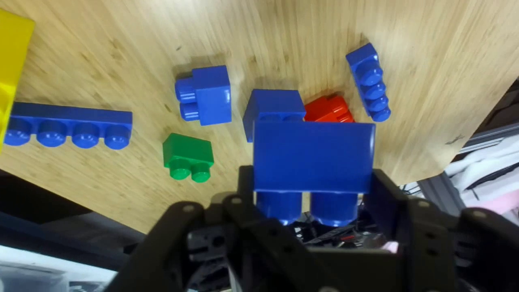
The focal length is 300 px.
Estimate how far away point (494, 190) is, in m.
1.10
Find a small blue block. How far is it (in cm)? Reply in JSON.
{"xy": [314, 156], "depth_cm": 14.8}
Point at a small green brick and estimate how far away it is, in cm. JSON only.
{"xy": [188, 152], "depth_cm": 40.1}
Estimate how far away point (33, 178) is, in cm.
43.0
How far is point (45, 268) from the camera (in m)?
0.67
